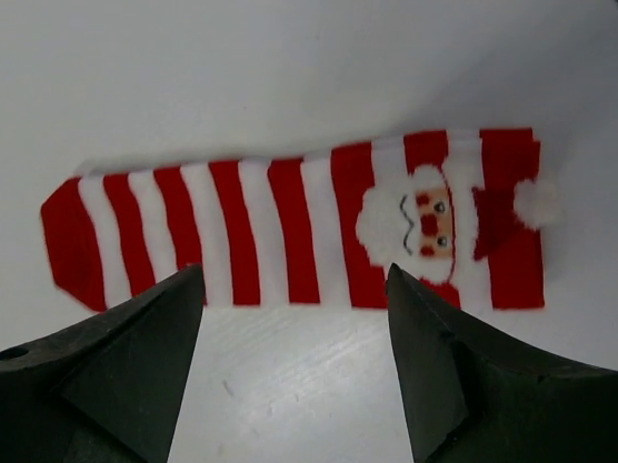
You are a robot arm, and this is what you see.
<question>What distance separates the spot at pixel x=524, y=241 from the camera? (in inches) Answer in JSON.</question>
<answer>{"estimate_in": 7.8}</answer>
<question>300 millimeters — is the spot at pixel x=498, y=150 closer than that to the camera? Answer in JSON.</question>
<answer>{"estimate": true}</answer>
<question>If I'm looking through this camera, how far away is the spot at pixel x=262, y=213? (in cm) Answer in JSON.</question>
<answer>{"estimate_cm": 23.0}</answer>
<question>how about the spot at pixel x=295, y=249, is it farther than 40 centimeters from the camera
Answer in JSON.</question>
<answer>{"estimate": false}</answer>
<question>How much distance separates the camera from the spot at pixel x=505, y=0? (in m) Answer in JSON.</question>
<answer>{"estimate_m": 0.186}</answer>
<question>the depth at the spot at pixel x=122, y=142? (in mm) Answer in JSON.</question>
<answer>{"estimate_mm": 240}</answer>
